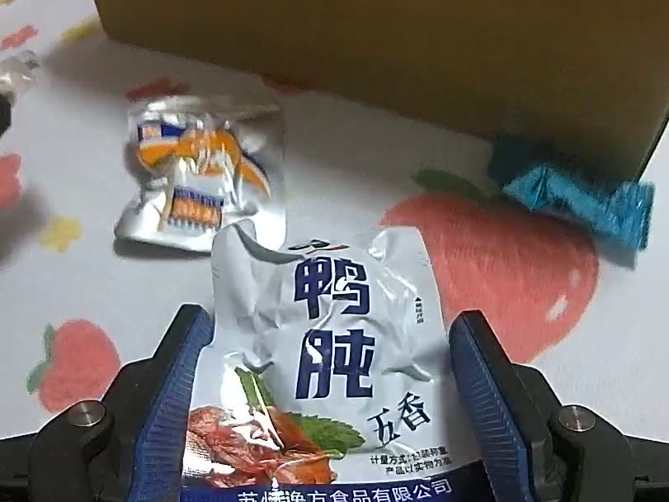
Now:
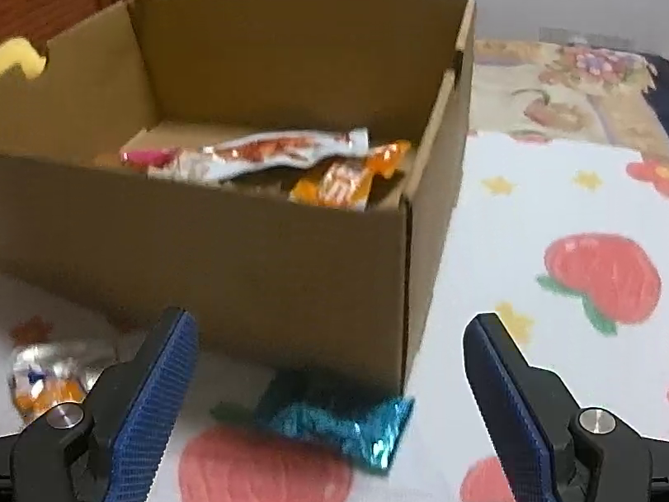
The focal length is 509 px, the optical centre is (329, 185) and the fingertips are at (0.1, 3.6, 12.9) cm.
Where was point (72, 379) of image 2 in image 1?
[222, 131]
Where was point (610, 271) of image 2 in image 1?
out of view
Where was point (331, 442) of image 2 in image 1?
[578, 216]
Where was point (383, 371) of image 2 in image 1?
[629, 145]
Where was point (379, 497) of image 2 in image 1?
[627, 293]
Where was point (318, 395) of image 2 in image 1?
[563, 159]
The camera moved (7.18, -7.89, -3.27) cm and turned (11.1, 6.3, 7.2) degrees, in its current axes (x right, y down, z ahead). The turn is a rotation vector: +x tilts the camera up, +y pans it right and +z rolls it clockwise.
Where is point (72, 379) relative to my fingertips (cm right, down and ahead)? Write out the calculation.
In image 1: (222, 131)
Lens distortion: too large to triangulate
Depth ~ 23.1 cm
Right of the camera ~ -13.7 cm
Down from the camera ~ 10.3 cm
From the fingertips = (right, down, depth) - fingertips = (-13.7, 10.3, 23.1) - (0.1, 3.6, 12.9) = (-13.8, 6.7, 10.2) cm
Between the fingers? no
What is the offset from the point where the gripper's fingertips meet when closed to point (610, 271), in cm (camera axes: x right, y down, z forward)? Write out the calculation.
In image 1: out of view, so can't triangulate
Depth ~ 27.2 cm
Right of the camera ~ 17.1 cm
Down from the camera ~ 5.2 cm
From the fingertips = (right, down, depth) - fingertips = (17.1, 5.2, 27.2) - (0.1, 3.6, 12.9) = (17.0, 1.6, 14.3) cm
Between the fingers? no
